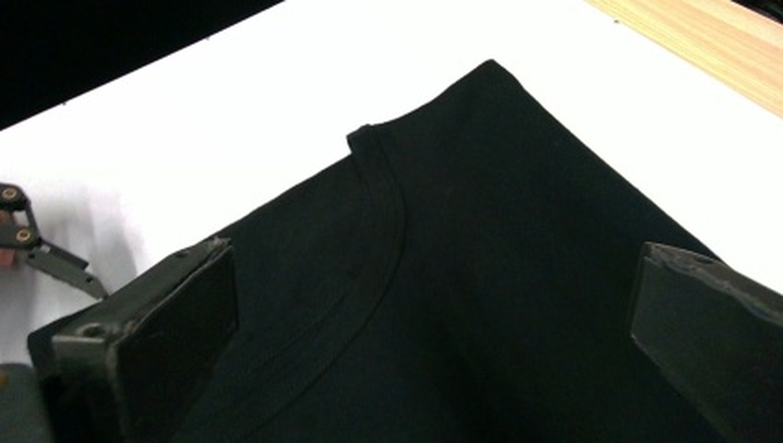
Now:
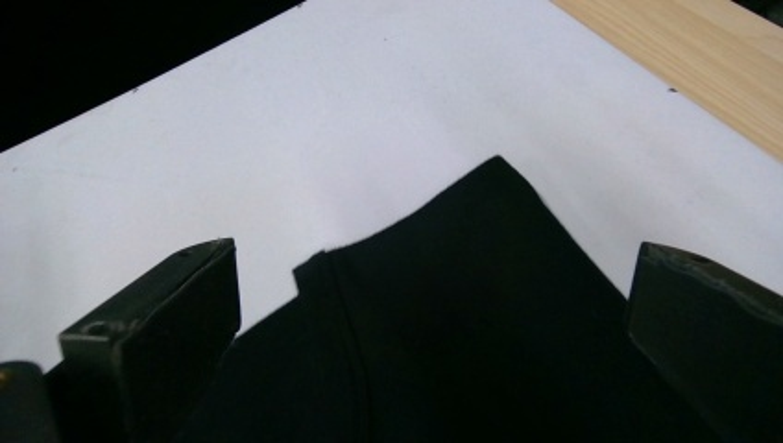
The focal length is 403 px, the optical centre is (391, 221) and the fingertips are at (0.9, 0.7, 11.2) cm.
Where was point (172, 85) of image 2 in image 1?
[216, 44]
